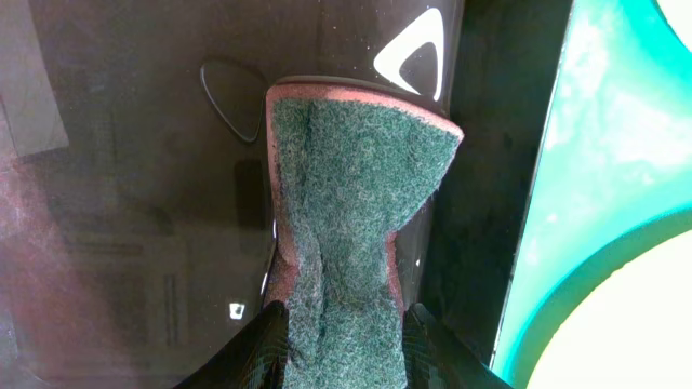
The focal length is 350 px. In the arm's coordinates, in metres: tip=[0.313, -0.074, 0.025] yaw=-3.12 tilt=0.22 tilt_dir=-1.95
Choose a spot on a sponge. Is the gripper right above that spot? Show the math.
Sponge: pixel (363, 149)
Where the gripper would land: (341, 304)
Error right in the picture ≈ 0.005 m
Error up in the picture ≈ 0.046 m
Picture right, in the arm's axes = (cos(yaw), sin(yaw)) = (cos(-3.12), sin(-3.12)) = (-1.000, -0.022)
Picture up, in the arm's axes = (-sin(yaw), cos(yaw)) = (0.022, -1.000)
Move = error right * picture right + error up * picture up = 0.005 * (-1.000, -0.022) + 0.046 * (0.022, -1.000) = (-0.004, -0.046) m
Goal = tip + move = (0.313, -0.074) + (-0.004, -0.046) = (0.309, -0.120) m
Distance to move = sqrt((-0.004)^2 + (-0.046)^2) = 0.046 m
Lined up (within 0.02 m)? 0.046 >= 0.02, so no
